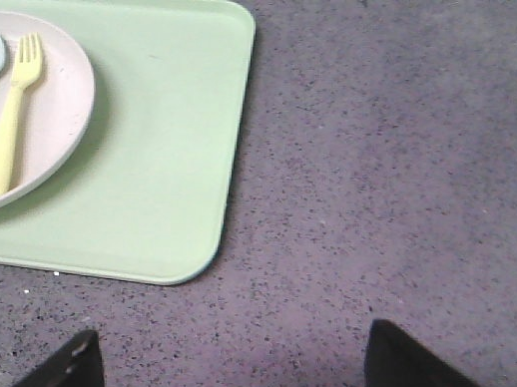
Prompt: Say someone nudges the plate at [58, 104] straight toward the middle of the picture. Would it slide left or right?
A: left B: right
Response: B

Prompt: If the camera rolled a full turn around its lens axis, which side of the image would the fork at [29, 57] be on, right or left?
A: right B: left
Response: B

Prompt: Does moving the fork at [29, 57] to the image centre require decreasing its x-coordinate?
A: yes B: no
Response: B

